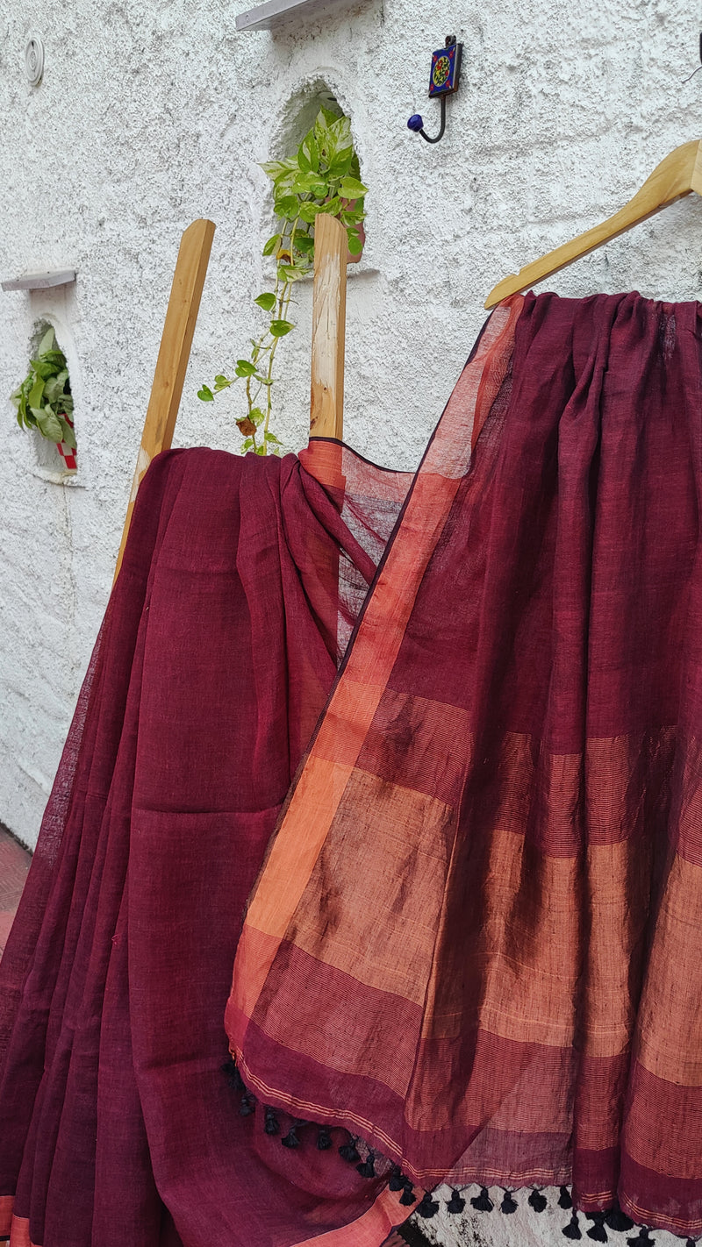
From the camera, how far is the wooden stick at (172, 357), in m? Maybe 1.661 m.
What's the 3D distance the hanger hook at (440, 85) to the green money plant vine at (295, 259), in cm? My estimate is 36.8 cm.
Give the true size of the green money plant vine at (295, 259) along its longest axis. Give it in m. It comes to about 0.492 m.
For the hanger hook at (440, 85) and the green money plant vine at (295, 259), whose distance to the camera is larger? My answer is the green money plant vine.
